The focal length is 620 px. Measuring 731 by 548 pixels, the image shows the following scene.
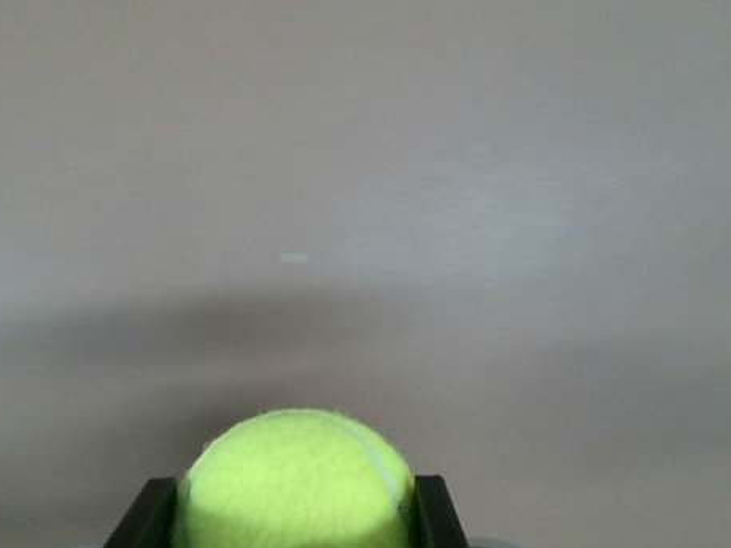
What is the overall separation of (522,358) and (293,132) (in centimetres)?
15.8

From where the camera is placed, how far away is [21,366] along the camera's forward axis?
298 millimetres

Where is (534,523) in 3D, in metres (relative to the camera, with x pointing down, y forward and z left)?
(0.123, 0.305, -0.083)

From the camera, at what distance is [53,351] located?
0.299 metres

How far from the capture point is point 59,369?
0.980 feet

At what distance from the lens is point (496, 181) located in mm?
304

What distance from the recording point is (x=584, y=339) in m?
0.305

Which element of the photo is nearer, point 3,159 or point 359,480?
point 359,480

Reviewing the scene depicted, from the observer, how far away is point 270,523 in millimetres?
128

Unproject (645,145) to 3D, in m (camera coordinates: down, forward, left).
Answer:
(-0.063, 0.306, -0.137)

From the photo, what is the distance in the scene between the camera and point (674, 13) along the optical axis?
0.306 meters

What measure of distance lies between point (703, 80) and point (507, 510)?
231mm

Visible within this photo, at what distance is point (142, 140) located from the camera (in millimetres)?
300

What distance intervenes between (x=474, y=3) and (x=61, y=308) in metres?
0.254

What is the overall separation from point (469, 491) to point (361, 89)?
20.5cm

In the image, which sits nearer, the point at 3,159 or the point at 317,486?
the point at 317,486
